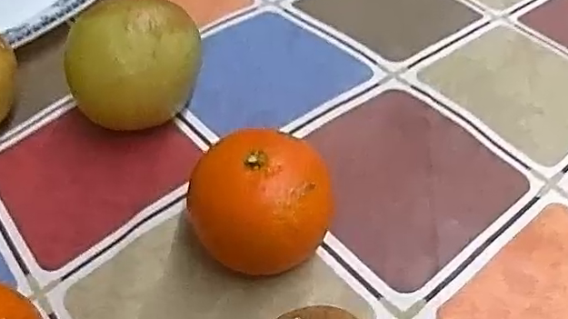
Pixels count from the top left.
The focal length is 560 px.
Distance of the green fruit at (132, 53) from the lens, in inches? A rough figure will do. I'd estimate 7in.
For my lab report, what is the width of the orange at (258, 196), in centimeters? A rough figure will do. About 4cm, judging by the image.
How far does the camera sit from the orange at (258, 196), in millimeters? Around 141mm.
